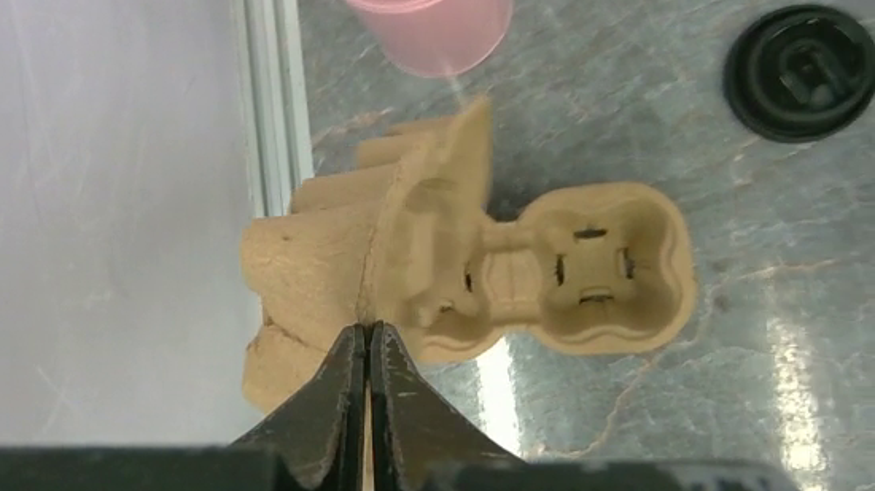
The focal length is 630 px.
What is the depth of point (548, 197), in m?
0.40
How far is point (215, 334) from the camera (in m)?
0.48
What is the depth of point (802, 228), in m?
0.41
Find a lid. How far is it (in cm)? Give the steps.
Location: (799, 78)
Opposite edges: (799, 5), (799, 140)
Span in the image = 140 − 5 = 135 px
Physical span ≈ 8.7 cm
Distance = focal length × physical span / span in the image = 630 × 8.7 / 135 = 40.6 cm
